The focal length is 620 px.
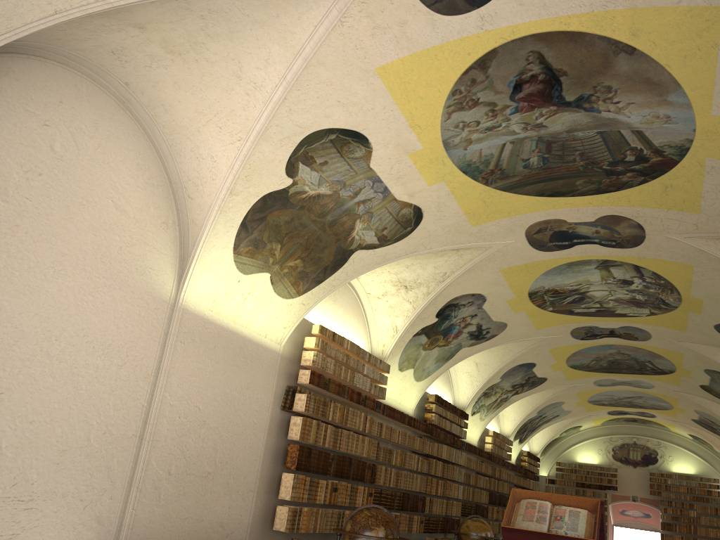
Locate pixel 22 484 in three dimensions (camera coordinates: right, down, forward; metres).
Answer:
(-4.12, 2.46, 7.60)

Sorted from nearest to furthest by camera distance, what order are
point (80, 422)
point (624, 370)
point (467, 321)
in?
point (80, 422)
point (467, 321)
point (624, 370)

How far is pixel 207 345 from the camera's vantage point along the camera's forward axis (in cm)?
1060

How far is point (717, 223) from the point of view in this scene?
1139 cm

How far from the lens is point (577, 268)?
50.2 ft

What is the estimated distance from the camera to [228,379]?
36.5ft

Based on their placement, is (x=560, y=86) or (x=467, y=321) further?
(x=467, y=321)

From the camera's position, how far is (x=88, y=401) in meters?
8.49

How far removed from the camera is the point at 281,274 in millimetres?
11765

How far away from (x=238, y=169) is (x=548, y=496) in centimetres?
669

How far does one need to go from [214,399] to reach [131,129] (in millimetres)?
4633

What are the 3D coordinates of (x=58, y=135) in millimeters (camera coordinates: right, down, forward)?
(-3930, -1919, 8132)

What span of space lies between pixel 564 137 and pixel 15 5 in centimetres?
786

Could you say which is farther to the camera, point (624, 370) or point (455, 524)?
point (624, 370)

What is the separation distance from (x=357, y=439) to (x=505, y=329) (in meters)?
6.91

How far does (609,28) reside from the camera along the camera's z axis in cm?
775

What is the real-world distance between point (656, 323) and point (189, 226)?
46.3ft

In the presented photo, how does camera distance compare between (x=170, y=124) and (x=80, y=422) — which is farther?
(x=170, y=124)

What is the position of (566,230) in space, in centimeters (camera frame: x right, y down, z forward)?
(445, -111, 1343)

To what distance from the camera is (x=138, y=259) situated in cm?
934

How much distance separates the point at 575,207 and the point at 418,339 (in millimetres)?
6288

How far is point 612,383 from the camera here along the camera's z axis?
27.1 metres

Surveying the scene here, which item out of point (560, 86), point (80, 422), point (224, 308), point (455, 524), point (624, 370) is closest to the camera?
point (80, 422)
